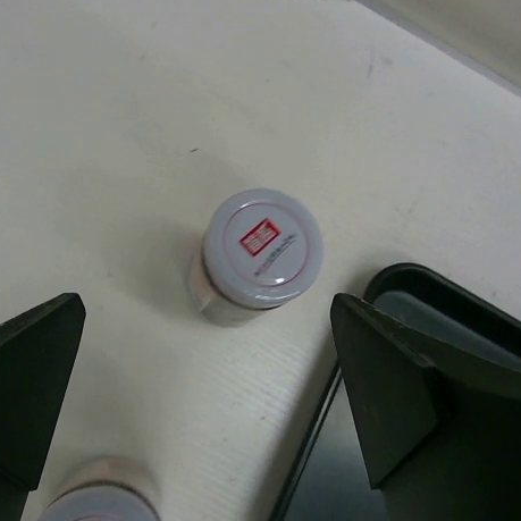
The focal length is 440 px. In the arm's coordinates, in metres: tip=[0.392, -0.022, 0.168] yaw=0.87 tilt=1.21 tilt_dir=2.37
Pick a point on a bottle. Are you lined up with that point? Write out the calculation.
Bottle: pixel (259, 257)
Where the gripper would land if lowered straight down: (166, 353)
Error right in the picture ≈ 0.037 m
Error up in the picture ≈ 0.037 m
Picture right, in the arm's axes = (cos(yaw), sin(yaw)) = (cos(0.87), sin(0.87)) = (0.645, 0.764)
Picture up, in the arm's axes = (-sin(yaw), cos(yaw)) = (-0.764, 0.645)
Move = error right × picture right + error up × picture up = 0.037 × (0.645, 0.764) + 0.037 × (-0.764, 0.645) = (-0.004, 0.052) m
New position = tip + move = (0.392, -0.022) + (-0.004, 0.052) = (0.388, 0.030) m
Distance to move = √((-0.004)² + 0.052²) = 0.052 m
Lined up (within 0.02 m)? 0.052 ≥ 0.02, so no
